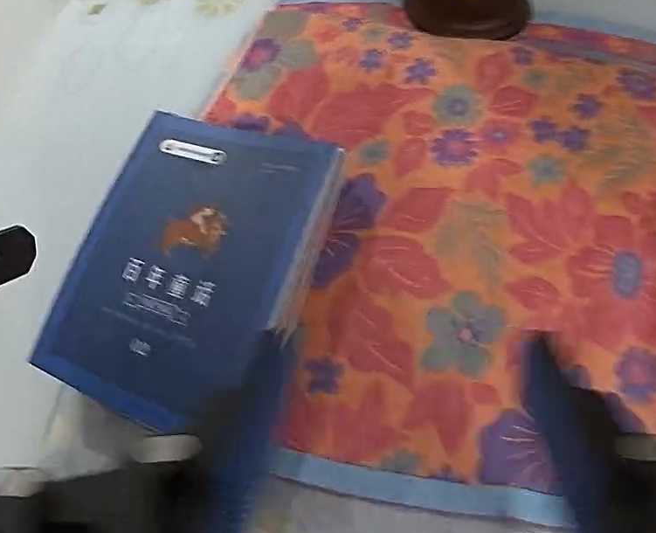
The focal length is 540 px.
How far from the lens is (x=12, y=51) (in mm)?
1378

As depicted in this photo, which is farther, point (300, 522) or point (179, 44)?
point (179, 44)

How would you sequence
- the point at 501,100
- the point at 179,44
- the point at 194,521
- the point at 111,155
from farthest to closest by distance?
the point at 179,44, the point at 111,155, the point at 501,100, the point at 194,521

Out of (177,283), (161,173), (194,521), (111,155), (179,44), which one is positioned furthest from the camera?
(179,44)

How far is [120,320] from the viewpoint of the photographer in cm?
35.2

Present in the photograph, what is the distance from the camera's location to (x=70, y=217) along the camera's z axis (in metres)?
0.490

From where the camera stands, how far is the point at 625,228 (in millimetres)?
378

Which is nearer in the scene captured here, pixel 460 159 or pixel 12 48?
pixel 460 159

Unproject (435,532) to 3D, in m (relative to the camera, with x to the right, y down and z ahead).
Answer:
(0.064, 0.175, 0.316)

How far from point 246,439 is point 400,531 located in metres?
0.286

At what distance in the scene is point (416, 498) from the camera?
1.074ft

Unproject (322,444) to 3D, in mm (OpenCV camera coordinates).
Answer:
(-6, 121, 354)

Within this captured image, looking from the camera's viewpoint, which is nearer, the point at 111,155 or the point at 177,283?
the point at 177,283

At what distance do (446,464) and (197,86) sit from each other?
1.430 feet

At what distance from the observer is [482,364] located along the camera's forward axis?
35.7cm

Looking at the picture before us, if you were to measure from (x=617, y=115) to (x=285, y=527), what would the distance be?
436mm

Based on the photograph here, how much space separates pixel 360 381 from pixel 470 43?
1.099ft

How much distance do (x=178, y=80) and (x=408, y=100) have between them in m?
0.257

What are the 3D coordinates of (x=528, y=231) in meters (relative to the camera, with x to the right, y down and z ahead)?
(0.154, -0.026, 0.394)

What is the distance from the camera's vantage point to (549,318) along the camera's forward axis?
1.185 feet

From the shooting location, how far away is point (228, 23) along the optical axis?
0.580 m

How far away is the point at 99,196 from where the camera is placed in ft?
1.623

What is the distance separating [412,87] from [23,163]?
439mm
